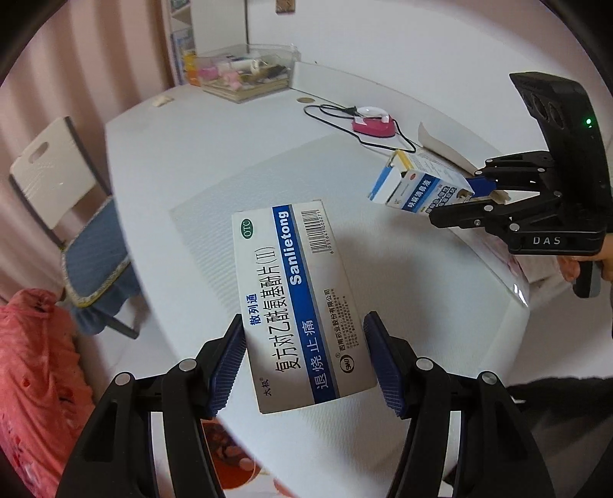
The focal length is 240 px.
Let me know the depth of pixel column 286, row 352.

3.8 inches

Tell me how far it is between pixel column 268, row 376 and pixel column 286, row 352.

0.5 inches

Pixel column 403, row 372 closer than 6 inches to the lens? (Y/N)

Y

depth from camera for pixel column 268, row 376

3.6 inches

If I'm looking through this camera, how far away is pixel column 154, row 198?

12.9 inches

